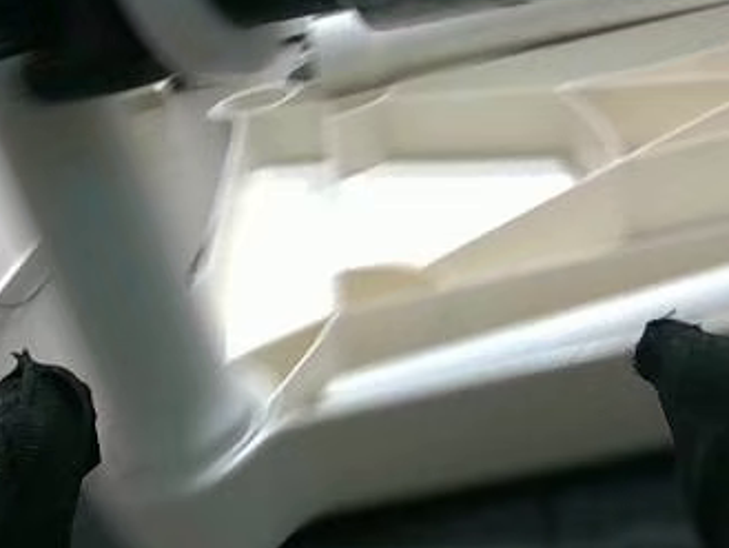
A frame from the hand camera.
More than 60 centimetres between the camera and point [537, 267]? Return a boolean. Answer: False
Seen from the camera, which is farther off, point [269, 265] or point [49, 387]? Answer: point [269, 265]
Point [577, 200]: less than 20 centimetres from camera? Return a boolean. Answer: False
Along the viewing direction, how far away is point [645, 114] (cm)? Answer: 39.8
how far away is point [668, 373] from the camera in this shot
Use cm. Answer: 10.5
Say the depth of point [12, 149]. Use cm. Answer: 17.5
